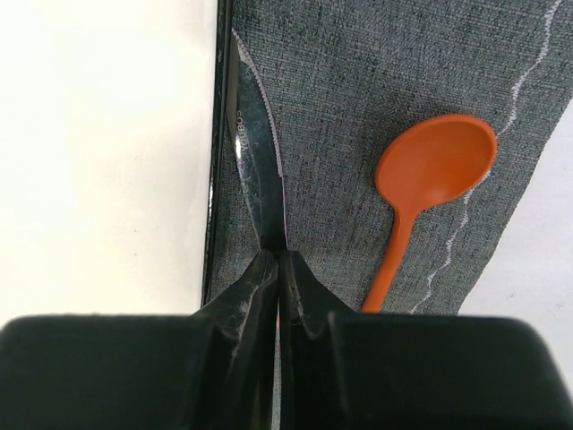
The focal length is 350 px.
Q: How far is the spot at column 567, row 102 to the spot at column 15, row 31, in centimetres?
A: 18 centimeters.
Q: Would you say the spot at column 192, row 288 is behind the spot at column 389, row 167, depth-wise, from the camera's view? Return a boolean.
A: True
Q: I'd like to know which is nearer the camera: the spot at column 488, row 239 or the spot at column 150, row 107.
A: The spot at column 150, row 107.
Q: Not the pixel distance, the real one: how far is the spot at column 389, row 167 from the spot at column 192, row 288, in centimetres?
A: 9 centimeters.
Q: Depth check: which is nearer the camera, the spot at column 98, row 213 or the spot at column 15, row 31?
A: The spot at column 15, row 31.
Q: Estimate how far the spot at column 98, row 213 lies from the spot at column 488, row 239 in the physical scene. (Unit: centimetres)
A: 16 centimeters.
